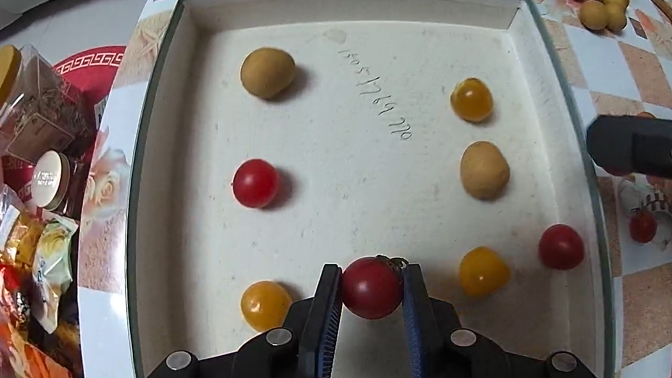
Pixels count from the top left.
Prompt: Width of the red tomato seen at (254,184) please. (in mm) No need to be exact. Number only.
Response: 20

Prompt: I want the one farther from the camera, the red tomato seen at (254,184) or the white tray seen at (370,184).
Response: white tray

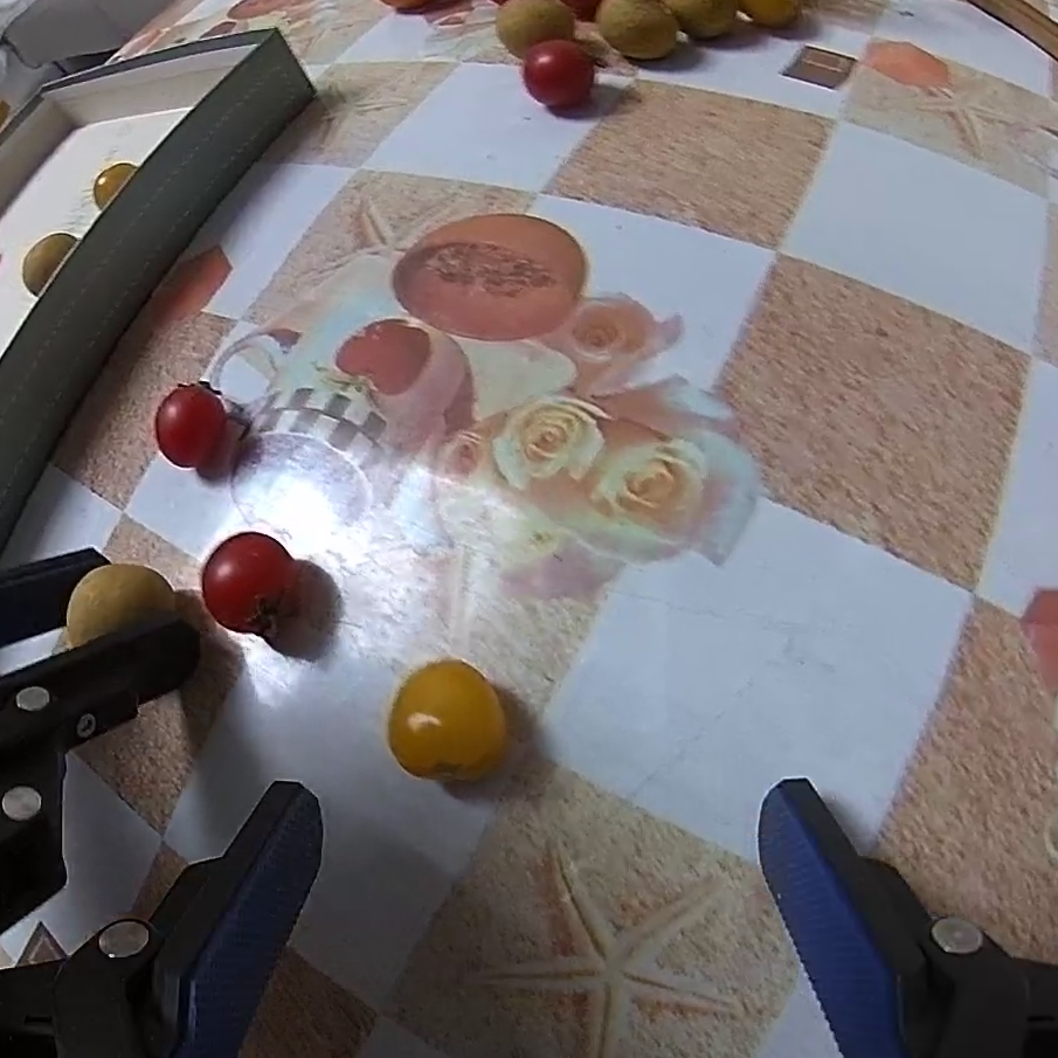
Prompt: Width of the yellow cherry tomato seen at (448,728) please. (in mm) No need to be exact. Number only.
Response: 21

